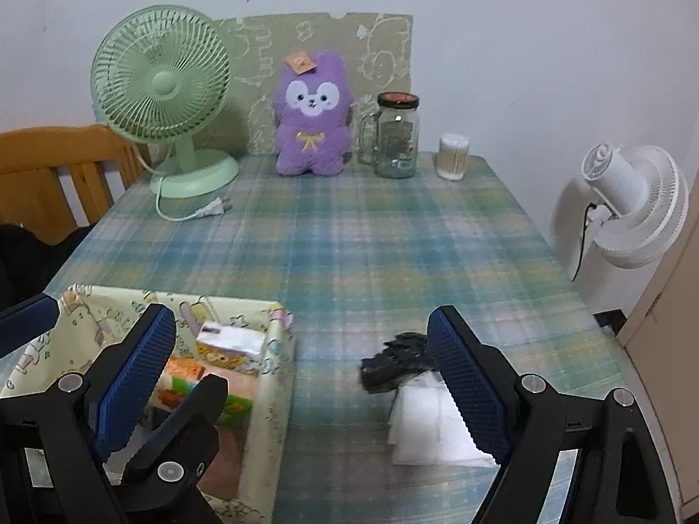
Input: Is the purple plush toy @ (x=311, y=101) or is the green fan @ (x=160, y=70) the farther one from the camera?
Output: The purple plush toy is more distant.
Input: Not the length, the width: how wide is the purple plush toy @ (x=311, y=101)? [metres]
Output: It's about 0.127 m across.
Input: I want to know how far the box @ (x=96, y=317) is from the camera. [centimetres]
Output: Maybe 28.0 cm.
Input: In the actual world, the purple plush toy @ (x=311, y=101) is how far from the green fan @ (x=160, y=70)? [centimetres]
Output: It comes to 25.9 cm.
